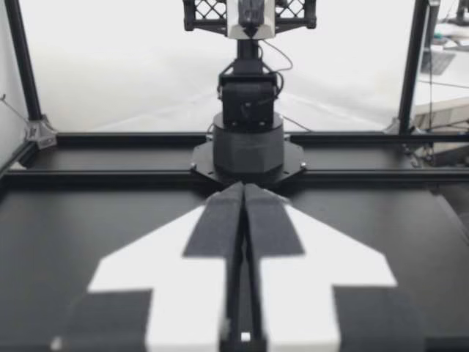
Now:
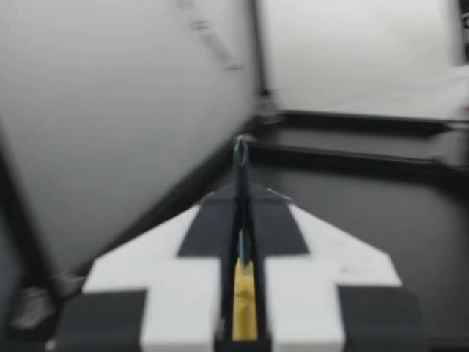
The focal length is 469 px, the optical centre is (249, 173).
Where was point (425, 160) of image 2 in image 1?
[187, 170]
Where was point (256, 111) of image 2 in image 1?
[29, 137]
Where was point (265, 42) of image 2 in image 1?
[30, 69]
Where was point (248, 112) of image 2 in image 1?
[21, 137]
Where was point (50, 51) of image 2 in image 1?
out of view
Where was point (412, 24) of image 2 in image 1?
[168, 49]
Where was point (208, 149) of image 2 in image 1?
out of view
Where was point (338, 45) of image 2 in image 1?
[105, 68]
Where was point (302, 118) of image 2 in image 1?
[77, 139]
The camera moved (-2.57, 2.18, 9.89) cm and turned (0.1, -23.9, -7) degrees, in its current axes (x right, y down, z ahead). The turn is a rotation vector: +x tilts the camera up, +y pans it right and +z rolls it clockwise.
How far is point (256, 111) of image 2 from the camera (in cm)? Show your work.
In image 1: (29, 137)
Lens distortion: small
Corrected for the turn = (29, 137) rotated by (-0.1, 23.9, 7) degrees = (244, 128)
Parallax in y = 128 - 111 = 17 px
Pixels from centre = 128 - 173 = -45 px
Depth = (focal length * move down - pixels from centre * move ahead) / parallax = (469 * 2.18 - (-45) * 9.89) / 17 = (1022.42 - (-445.05)) / 17 = 1467.47 / 17 = 86.3 cm
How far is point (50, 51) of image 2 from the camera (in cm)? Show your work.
In image 1: out of view, so can't triangulate
Depth by eye ~ 43.0 cm
